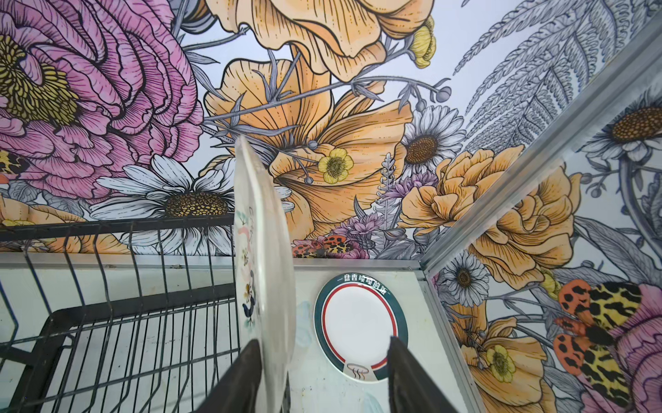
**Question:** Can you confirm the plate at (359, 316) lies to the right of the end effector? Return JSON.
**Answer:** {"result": true}

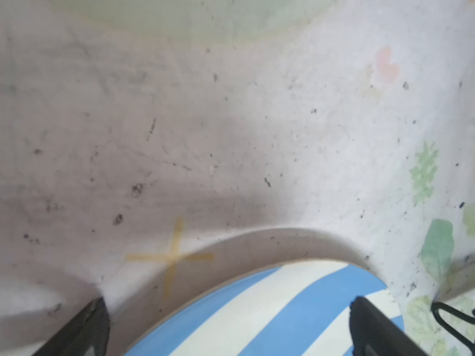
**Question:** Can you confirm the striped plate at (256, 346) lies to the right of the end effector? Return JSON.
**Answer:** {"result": true}

